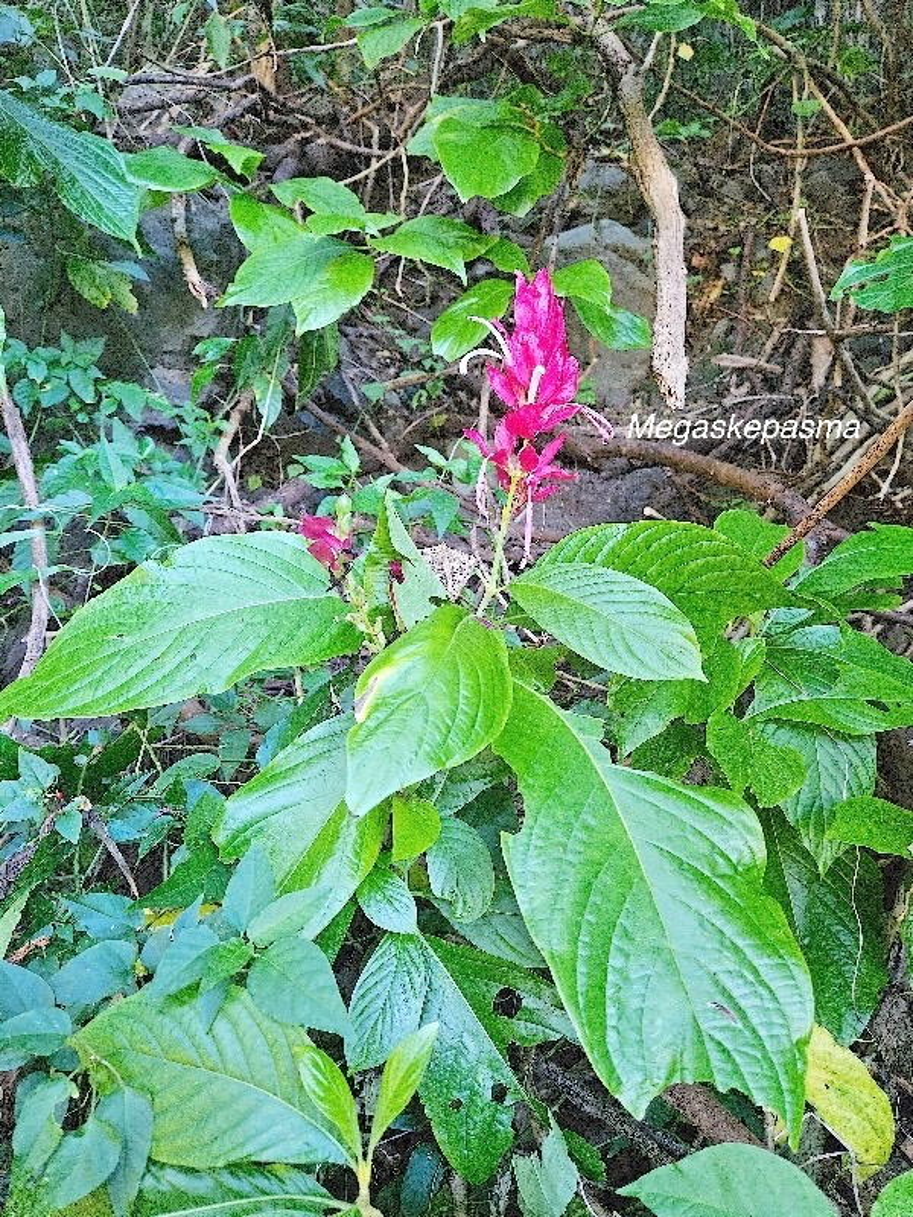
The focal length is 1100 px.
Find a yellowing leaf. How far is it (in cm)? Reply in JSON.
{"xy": [849, 1102], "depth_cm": 65.0}
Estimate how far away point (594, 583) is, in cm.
62.7
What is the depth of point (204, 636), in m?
0.629
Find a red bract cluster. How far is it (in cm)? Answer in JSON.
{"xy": [531, 394], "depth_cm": 63.0}
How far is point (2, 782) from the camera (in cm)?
70.0
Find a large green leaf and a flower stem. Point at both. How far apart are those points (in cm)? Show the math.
Large green leaf: pixel (653, 919), depth ≈ 55.0 cm
Flower stem: pixel (499, 546), depth ≈ 63.1 cm
Gap in the image plane ≈ 20.4 cm
Depth gap = 63.1 − 55.0 = 8.1 cm
Straight-line distance = √(gap in the image plane² + depth gap²) = √(20.4² + 8.1²) = 21.9 cm
